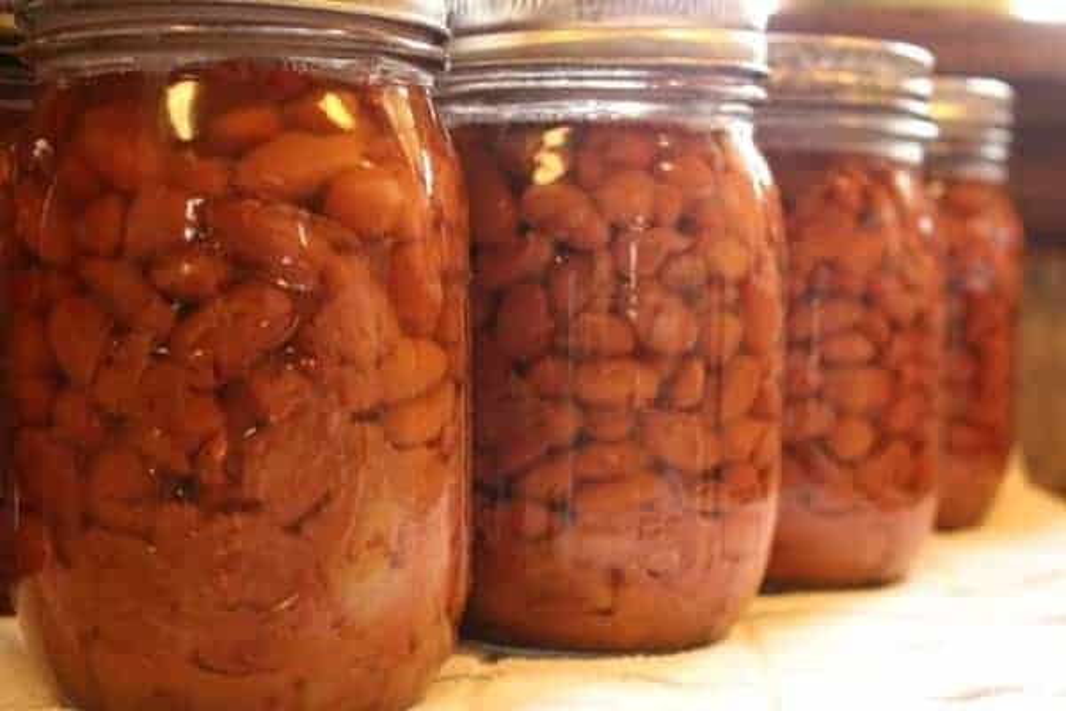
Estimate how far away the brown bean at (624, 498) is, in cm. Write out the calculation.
Opposite edges: (574, 511), (674, 490)
Real size ≈ 2.0 cm
Size in pixels = √((674 - 574)² + (511 - 490)²) = 102 px
Focal length ≈ 2370 px
Distance = focal length × real size / size in pixels = 2370 × 2.0 / 102 = 46.5 cm
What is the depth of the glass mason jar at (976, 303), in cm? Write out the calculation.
Opposite edges: (970, 75), (981, 521)
Real size ≈ 11.8 cm
Size in pixels = √((981 - 970)² + (521 - 75)²) = 446 px
Distance = focal length × real size / size in pixels = 2370 × 11.8 / 446 = 62.7 cm
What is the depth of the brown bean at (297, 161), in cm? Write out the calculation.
Opposite edges: (238, 162), (354, 167)
Real size ≈ 2.0 cm
Size in pixels = √((354 - 238)² + (167 - 162)²) = 116 px
Distance = focal length × real size / size in pixels = 2370 × 2.0 / 116 = 40.9 cm
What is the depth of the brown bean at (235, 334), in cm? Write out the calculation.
Opposite edges: (180, 363), (286, 291)
Real size ≈ 2.2 cm
Size in pixels = √((286 - 180)² + (363 - 291)²) = 128 px
Distance = focal length × real size / size in pixels = 2370 × 2.2 / 128 = 40.7 cm
